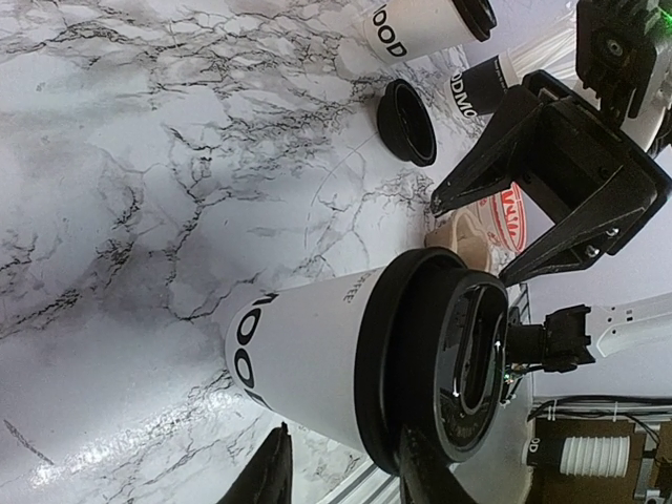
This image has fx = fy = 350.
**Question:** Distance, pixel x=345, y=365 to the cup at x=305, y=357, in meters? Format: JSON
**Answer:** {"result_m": 0.021}

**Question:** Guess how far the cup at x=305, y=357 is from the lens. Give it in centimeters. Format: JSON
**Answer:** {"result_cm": 11.9}

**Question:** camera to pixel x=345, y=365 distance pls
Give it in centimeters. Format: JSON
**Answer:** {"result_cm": 10.3}

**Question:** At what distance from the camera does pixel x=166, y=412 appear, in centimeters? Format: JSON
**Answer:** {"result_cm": 14.7}

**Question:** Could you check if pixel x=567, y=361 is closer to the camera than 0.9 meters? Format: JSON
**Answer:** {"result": true}

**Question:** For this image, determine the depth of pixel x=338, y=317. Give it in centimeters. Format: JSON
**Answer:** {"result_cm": 11.4}

